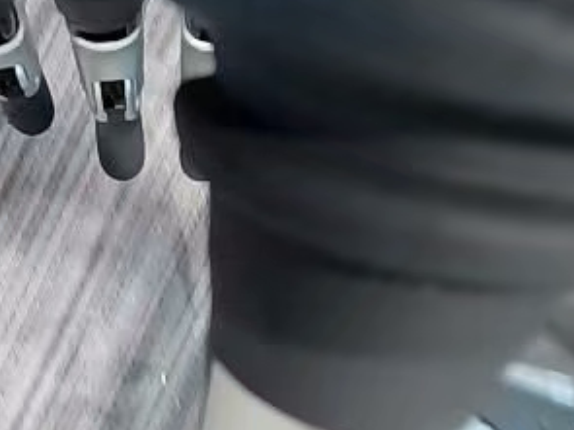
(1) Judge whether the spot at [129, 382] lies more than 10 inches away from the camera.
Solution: Yes
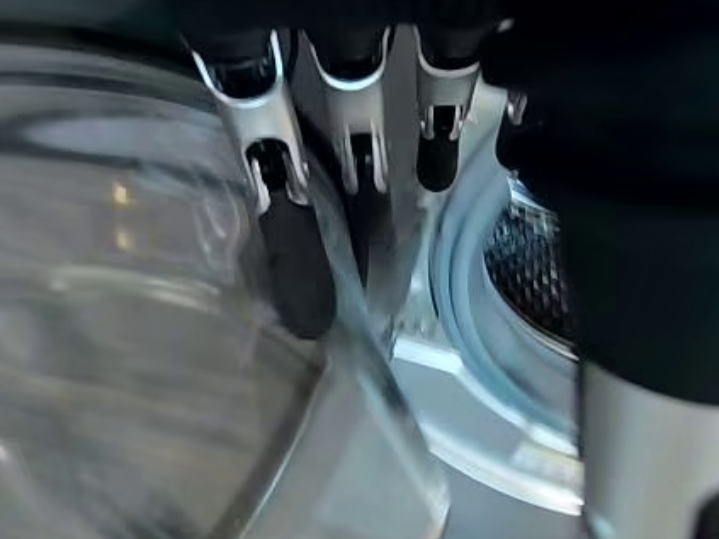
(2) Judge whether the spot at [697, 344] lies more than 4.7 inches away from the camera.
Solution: No
